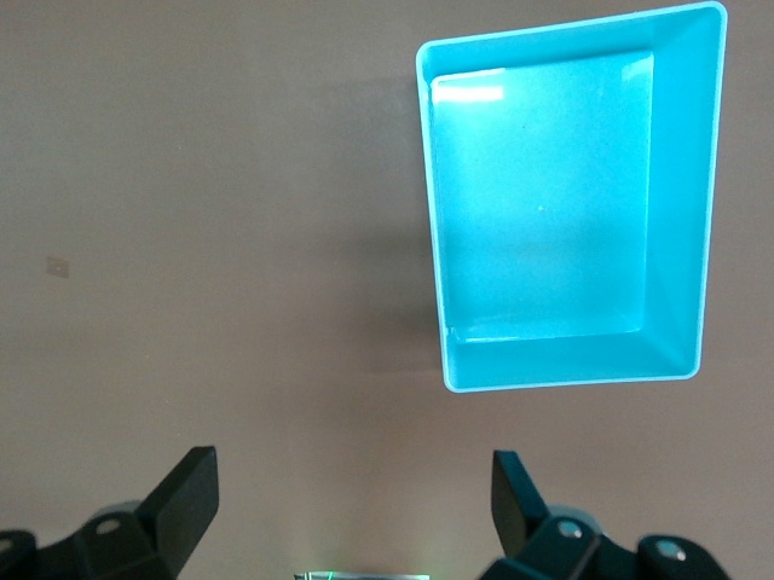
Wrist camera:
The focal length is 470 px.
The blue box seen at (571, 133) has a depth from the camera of 48 cm.
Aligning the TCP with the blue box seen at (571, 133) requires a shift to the right.
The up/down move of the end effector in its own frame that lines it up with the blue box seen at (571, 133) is 19 cm up.
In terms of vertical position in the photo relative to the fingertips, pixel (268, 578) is further down.
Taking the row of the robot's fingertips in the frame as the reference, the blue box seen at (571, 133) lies above it.
